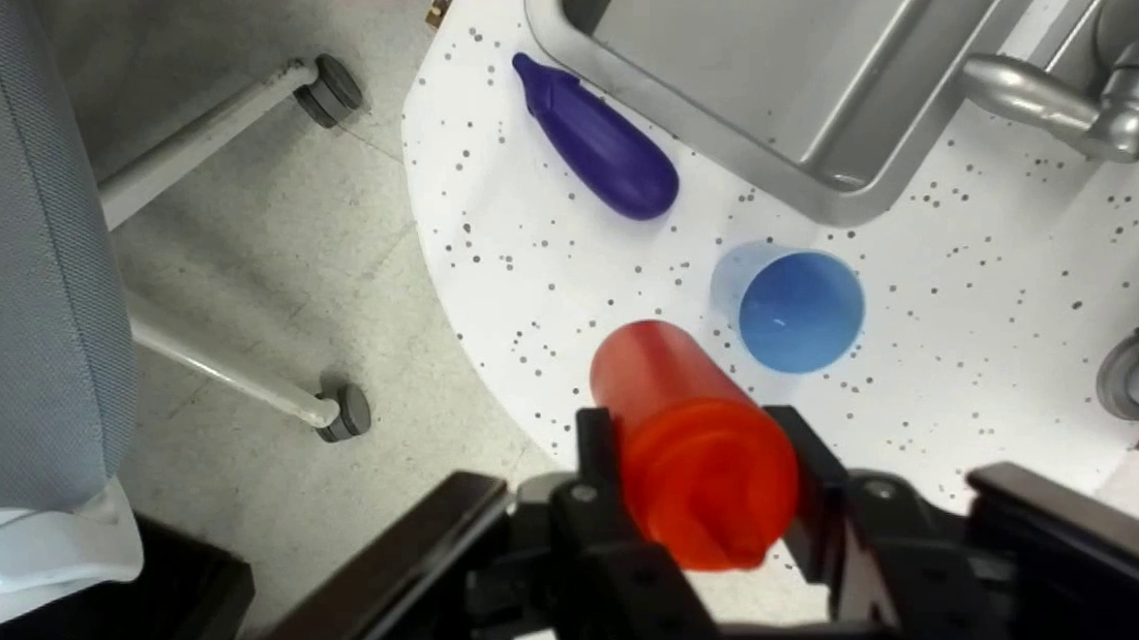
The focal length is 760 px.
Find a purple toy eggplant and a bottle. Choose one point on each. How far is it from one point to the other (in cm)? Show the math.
Purple toy eggplant: at (602, 146), depth ≈ 30.4 cm
Bottle: at (660, 366), depth ≈ 16.8 cm
Difference across the image ≈ 9.0 cm
Depth difference = 30.4 − 16.8 = 13.6 cm
Distance = √(difference across the image² + depth difference²) = √(9.0² + 13.6²) = 16.3 cm
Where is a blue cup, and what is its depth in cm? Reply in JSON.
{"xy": [804, 312], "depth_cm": 28.1}
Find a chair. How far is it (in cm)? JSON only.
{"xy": [18, 239], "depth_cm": 43.7}
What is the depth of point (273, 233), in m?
0.867
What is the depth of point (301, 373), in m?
0.917
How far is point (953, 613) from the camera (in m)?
0.087
